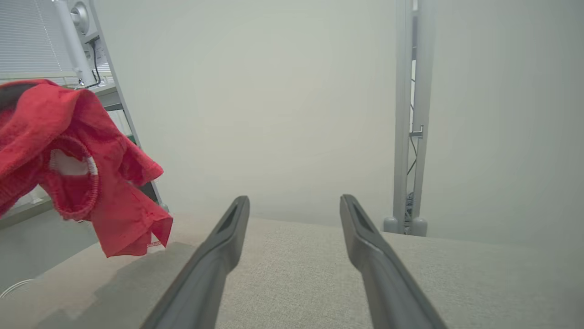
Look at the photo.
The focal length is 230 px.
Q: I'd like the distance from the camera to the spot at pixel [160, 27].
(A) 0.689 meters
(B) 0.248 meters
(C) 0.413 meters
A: (A) 0.689 meters
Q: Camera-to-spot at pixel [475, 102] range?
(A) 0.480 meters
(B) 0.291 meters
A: (A) 0.480 meters
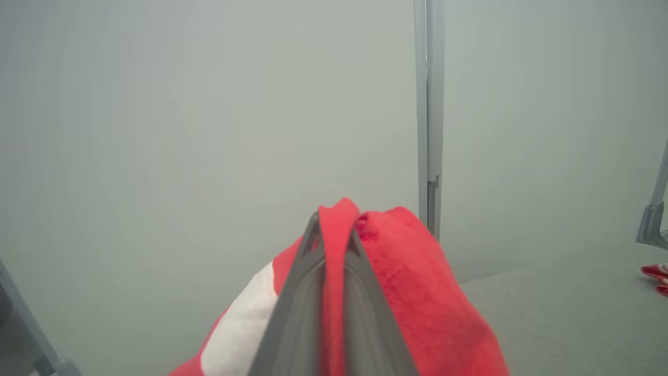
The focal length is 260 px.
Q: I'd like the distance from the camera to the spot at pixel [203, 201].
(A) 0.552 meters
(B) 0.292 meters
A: (A) 0.552 meters
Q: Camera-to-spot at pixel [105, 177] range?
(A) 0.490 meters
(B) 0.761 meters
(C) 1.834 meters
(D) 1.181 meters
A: (A) 0.490 meters
